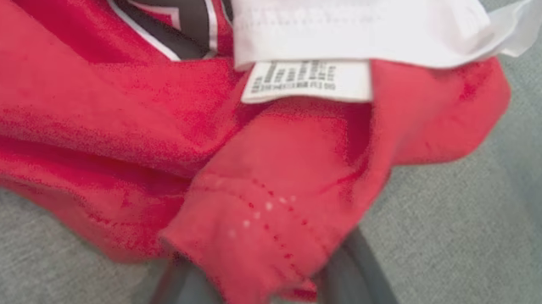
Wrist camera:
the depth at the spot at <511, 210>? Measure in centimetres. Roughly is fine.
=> 20 centimetres
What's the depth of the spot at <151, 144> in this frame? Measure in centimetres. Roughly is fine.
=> 9 centimetres
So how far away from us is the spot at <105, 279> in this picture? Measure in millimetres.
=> 101 millimetres
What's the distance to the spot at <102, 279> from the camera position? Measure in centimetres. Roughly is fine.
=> 10 centimetres
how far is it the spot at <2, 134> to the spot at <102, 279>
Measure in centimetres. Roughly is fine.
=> 4 centimetres
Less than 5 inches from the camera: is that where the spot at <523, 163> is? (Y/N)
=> N
